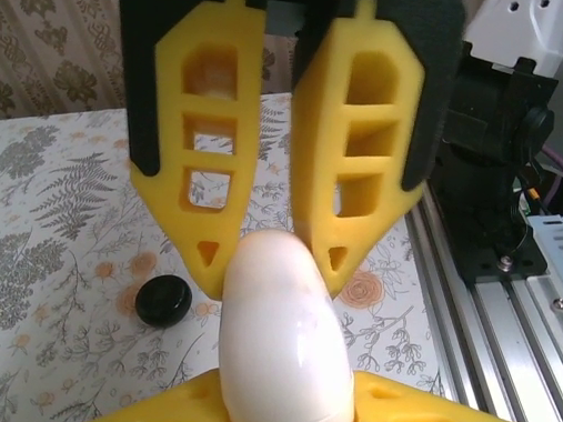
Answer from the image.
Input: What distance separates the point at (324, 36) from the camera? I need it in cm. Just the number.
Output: 8.9
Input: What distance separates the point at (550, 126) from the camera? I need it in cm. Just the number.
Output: 32.7
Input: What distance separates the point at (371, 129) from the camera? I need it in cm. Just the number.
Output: 9.5
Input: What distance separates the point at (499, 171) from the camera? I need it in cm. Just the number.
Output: 37.3
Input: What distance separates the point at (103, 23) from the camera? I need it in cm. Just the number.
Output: 62.4
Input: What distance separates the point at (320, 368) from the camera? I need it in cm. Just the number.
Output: 6.4
